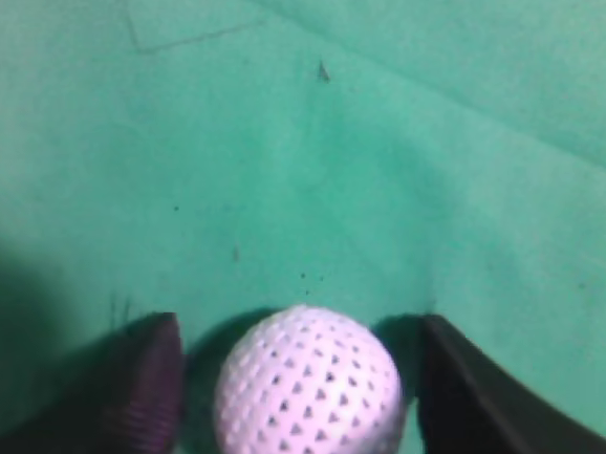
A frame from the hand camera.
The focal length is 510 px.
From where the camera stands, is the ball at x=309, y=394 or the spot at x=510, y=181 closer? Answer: the ball at x=309, y=394
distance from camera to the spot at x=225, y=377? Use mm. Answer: about 109 mm
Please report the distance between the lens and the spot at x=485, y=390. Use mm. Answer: about 82 mm
